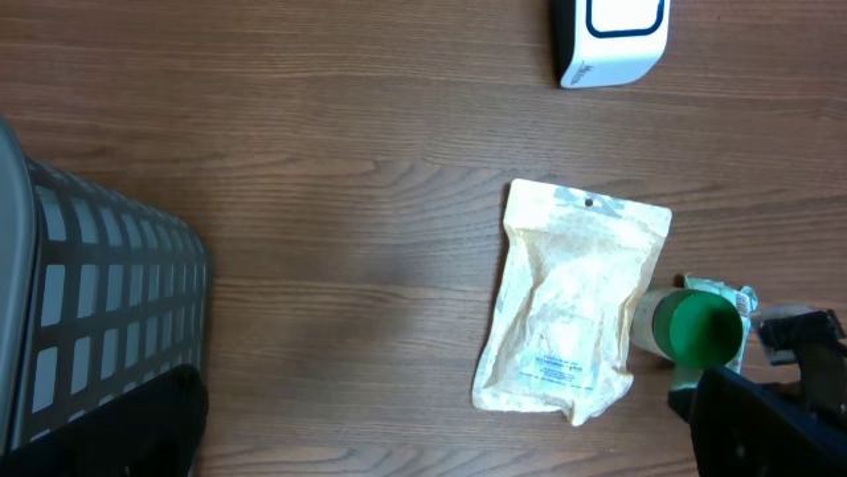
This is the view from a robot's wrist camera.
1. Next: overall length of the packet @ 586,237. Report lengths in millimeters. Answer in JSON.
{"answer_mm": 217}
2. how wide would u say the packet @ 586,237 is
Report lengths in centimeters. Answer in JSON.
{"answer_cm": 13.0}
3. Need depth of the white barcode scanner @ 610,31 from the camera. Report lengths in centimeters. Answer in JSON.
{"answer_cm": 38.4}
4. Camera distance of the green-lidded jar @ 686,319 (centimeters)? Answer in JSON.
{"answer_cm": 36.0}
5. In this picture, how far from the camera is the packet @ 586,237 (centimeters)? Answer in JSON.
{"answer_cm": 41.9}
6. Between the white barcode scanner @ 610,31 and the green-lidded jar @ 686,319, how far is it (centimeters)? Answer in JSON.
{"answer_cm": 26.2}
